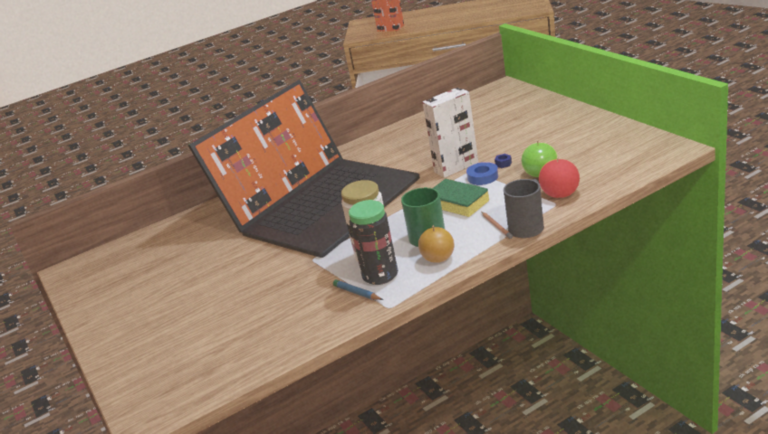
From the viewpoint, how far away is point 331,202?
1.721 m

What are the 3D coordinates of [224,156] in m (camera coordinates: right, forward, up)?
(-0.324, 1.687, 0.122)

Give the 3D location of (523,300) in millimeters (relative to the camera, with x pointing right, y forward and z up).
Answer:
(423, 2535, -255)

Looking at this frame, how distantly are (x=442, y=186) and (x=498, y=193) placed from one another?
112mm

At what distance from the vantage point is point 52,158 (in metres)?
4.395

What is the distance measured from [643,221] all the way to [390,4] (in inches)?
67.20

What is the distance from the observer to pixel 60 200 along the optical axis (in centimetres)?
392.2

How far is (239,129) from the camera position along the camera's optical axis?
1.723m

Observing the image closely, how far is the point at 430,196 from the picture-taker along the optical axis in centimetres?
155.3

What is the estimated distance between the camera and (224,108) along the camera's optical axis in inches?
180.17

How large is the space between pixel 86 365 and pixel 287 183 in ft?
1.892

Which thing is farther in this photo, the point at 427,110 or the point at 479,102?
the point at 479,102

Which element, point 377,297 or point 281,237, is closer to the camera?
point 377,297

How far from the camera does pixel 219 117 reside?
14.707 feet

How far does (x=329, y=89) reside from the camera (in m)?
4.539

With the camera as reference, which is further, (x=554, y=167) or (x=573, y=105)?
(x=573, y=105)

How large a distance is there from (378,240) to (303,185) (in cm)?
44.8

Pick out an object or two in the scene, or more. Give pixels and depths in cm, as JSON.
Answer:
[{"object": "mug", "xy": [421, 214], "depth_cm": 150.0}, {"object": "sponge", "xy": [461, 197], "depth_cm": 161.2}]
